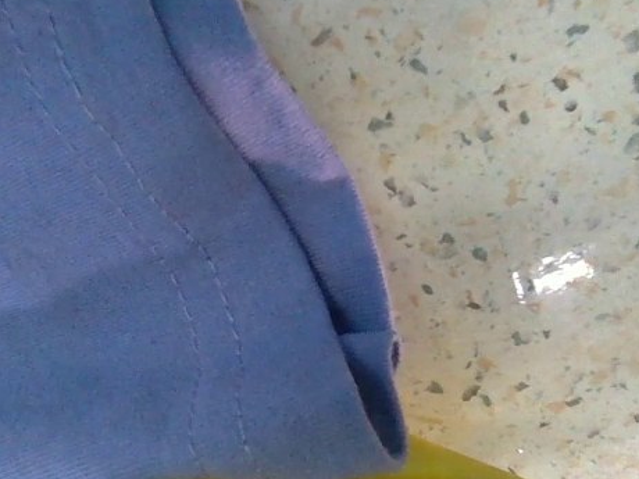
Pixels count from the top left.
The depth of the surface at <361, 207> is 8 centimeters.
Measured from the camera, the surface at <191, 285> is 8 centimeters away.
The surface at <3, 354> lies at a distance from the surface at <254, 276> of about 4 centimeters.
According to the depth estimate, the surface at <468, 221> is 8 centimeters from the camera.
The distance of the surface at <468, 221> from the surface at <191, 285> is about 4 centimeters.
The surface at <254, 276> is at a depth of 8 centimeters.
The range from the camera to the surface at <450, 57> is 7 centimeters.
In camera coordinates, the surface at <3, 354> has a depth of 8 centimeters.
